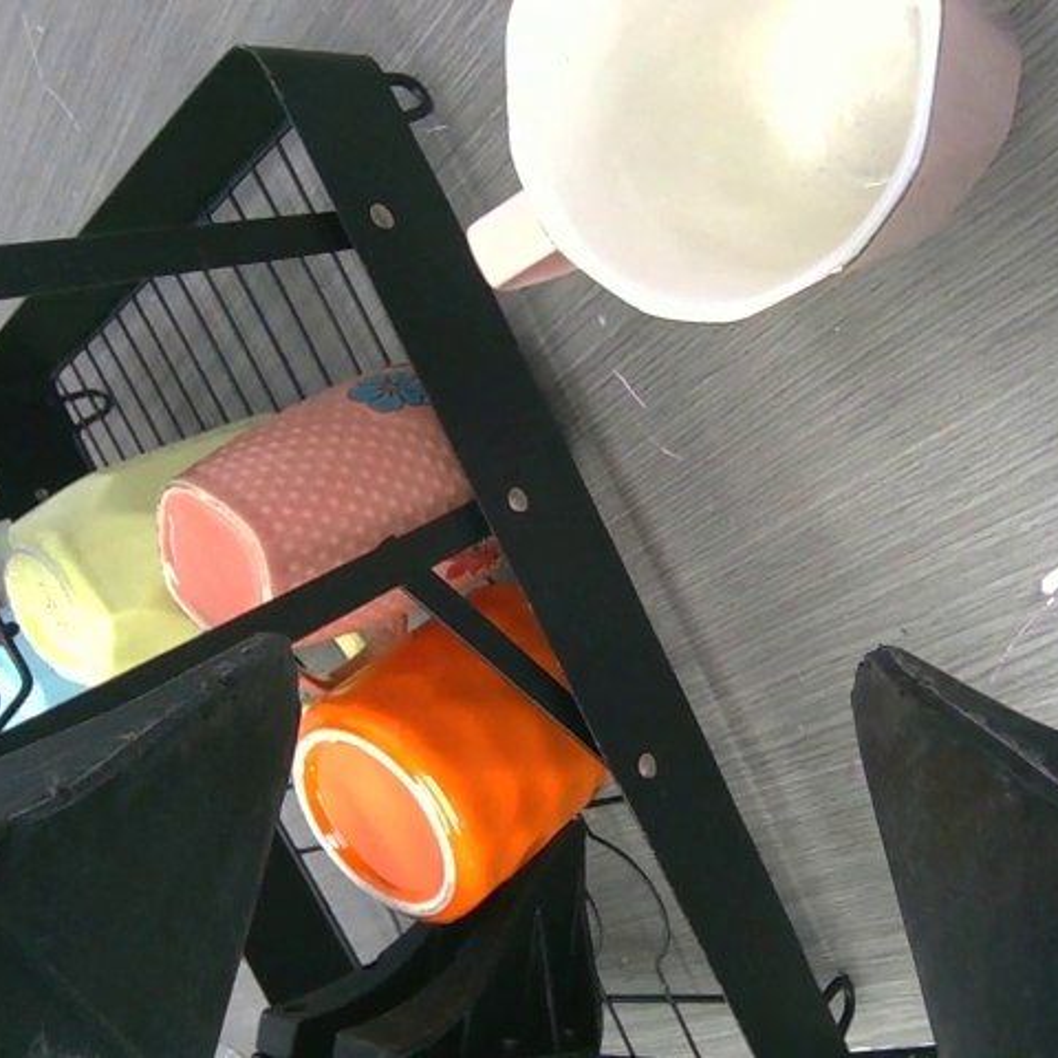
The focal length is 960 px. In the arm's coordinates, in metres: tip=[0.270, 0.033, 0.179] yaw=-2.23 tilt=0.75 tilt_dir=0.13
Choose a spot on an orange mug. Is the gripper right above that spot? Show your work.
Orange mug: pixel (444, 776)
Going straight down, the gripper lands at: (895, 426)
Offset right in the image ≈ -0.092 m
Offset up in the image ≈ -0.097 m
Image right, in the arm's axes = (cos(yaw), sin(yaw)) = (cos(-2.23), sin(-2.23)) = (-0.612, -0.790)
Image up, in the arm's axes = (-sin(yaw), cos(yaw)) = (0.790, -0.612)
Move = offset right × image right + offset up × image up = -0.092 × (-0.612, -0.790) + (-0.097) × (0.790, -0.612) = (-0.020, 0.132) m
New position = tip + move = (0.270, 0.033) + (-0.020, 0.132) = (0.250, 0.165) m
Length of the move = √((-0.020)² + 0.132²) = 0.134 m
Lined up (within 0.02 m)? 0.134 ≥ 0.02, so no
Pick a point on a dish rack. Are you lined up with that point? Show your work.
Dish rack: pixel (126, 340)
Going straight down, the gripper lands at: (895, 426)
Offset right in the image ≈ -0.363 m
Offset up in the image ≈ -0.007 m (as if seen from straight overhead; perspective puts the point's pixel above the landing spot)
Image right, in the arm's axes = (cos(yaw), sin(yaw)) = (cos(-2.23), sin(-2.23)) = (-0.612, -0.790)
Image up, in the arm's axes = (-sin(yaw), cos(yaw)) = (0.790, -0.612)
Move = offset right × image right + offset up × image up = -0.363 × (-0.612, -0.790) + (-0.007) × (0.790, -0.612) = (0.217, 0.291) m
New position = tip + move = (0.270, 0.033) + (0.217, 0.291) = (0.487, 0.324) m
Length of the move = √(0.217² + 0.291²) = 0.363 m
Lined up (within 0.02 m)? 0.363 ≥ 0.02, so no
